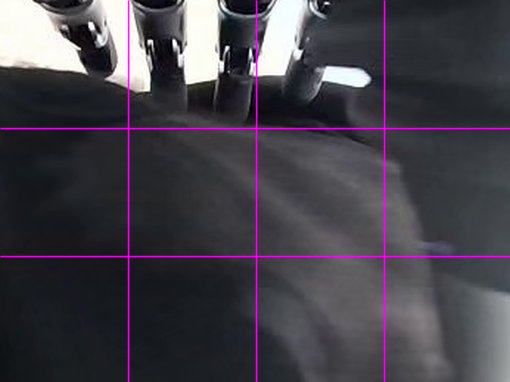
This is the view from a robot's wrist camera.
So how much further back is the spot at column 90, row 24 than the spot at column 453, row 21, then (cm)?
7.5

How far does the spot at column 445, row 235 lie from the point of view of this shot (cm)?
9.7

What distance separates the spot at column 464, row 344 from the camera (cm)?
10.9

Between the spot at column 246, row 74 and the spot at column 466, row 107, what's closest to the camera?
spot at column 466, row 107

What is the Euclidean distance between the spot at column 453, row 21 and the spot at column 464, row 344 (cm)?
7.5

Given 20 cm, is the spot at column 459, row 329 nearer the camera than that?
yes

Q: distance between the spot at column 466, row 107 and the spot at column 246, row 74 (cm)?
9.5

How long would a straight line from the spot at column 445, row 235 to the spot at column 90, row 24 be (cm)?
11.8

